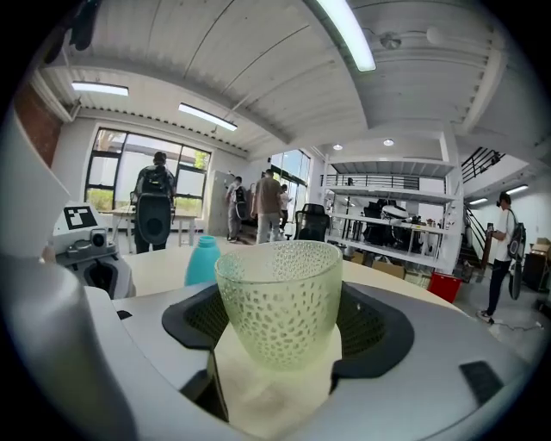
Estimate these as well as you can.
Q: how much further is the surface at <202, 152> than the surface at <171, 263> from the cam
In m, please.
A: 3.21
Q: For this photo, is the surface at <387, 256> or the surface at <321, 119> closer to the camera?
A: surface at <387, 256>
Q: Estimate depth: the surface at <256, 177>. In m, please.
A: 4.93
